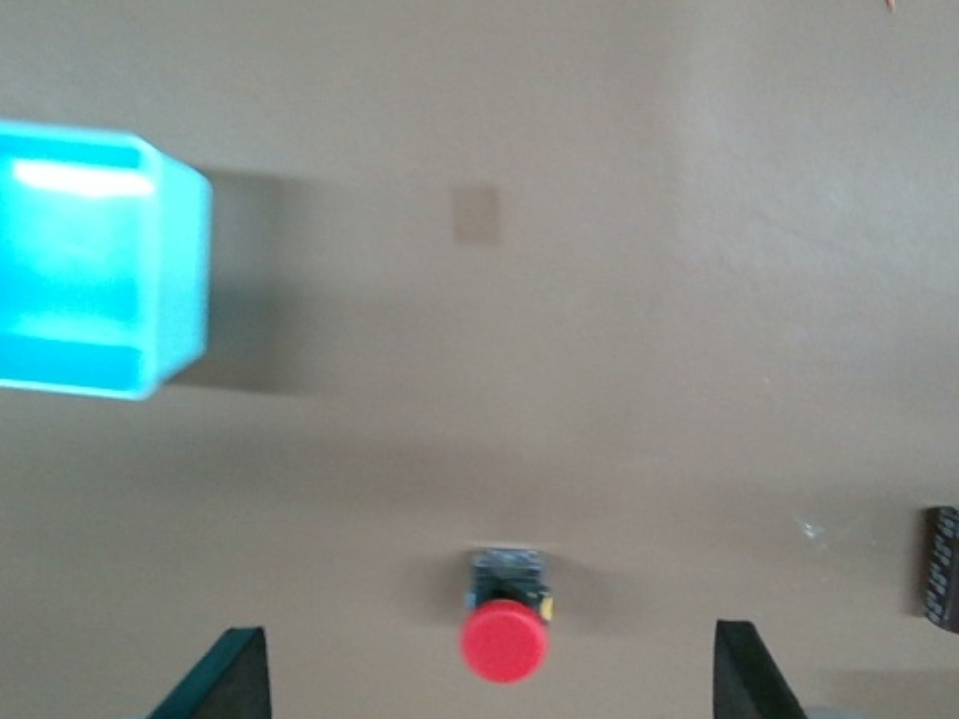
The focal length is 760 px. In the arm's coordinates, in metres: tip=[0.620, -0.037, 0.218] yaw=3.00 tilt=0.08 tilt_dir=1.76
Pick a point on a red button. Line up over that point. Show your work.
Red button: pixel (504, 639)
Where the gripper would land: (512, 403)
Gap right in the image ≈ -0.004 m
Gap up in the image ≈ -0.090 m
Image right, in the arm's axes = (cos(yaw), sin(yaw)) = (cos(3.00), sin(3.00)) = (-0.990, 0.141)
Image up, in the arm's axes = (-sin(yaw), cos(yaw)) = (-0.141, -0.990)
Move = gap right × image right + gap up × image up = -0.004 × (-0.990, 0.141) + (-0.090) × (-0.141, -0.990) = (0.017, 0.089) m
New position = tip + move = (0.620, -0.037) + (0.017, 0.089) = (0.637, 0.052) m
Length of the move = √(0.017² + 0.089²) = 0.091 m
Lined up to begin with (within 0.02 m)? 0.091 ≥ 0.02, so no
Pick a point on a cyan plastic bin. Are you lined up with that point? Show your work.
Cyan plastic bin: pixel (57, 235)
Where the gripper would land: (512, 403)
Gap right in the image ≈ -0.225 m
Gap up in the image ≈ 0.092 m
Image right, in the arm's axes = (cos(yaw), sin(yaw)) = (cos(3.00), sin(3.00)) = (-0.990, 0.141)
Image up, in the arm's axes = (-sin(yaw), cos(yaw)) = (-0.141, -0.990)
Move = gap right × image right + gap up × image up = -0.225 × (-0.990, 0.141) + 0.092 × (-0.141, -0.990) = (0.210, -0.123) m
New position = tip + move = (0.620, -0.037) + (0.210, -0.123) = (0.830, -0.160) m
Length of the move = √(0.210² + (-0.123)²) = 0.243 m
Lined up (within 0.02 m)? 0.243 ≥ 0.02, so no
